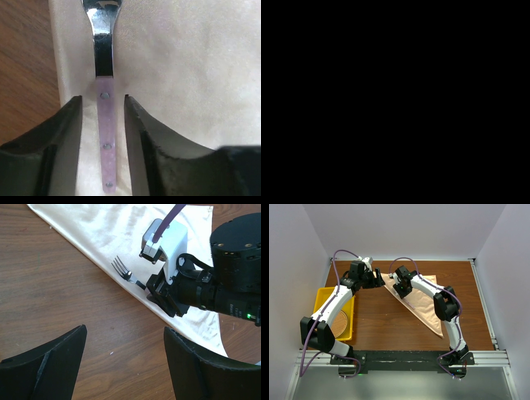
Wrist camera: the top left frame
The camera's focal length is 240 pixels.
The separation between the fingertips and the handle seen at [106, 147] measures 0.05 m.
